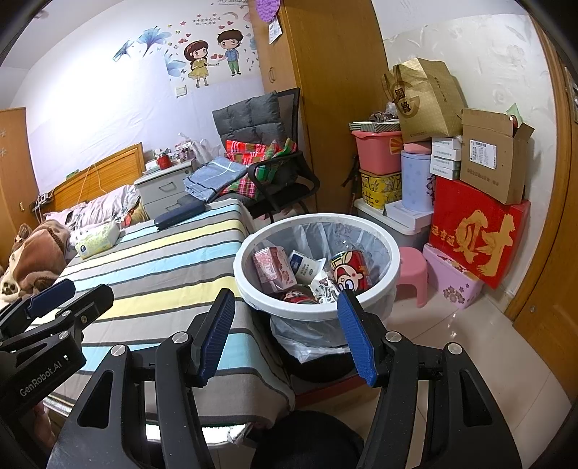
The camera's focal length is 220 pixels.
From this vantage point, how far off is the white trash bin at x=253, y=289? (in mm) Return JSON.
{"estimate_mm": 256}
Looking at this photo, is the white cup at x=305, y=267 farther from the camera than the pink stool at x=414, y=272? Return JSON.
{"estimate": false}
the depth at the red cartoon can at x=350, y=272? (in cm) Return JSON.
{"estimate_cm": 28.1}
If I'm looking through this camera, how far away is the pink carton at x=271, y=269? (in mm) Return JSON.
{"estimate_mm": 330}
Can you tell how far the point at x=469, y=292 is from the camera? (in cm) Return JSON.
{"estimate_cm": 59.5}
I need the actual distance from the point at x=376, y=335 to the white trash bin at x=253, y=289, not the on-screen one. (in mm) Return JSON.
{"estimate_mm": 195}
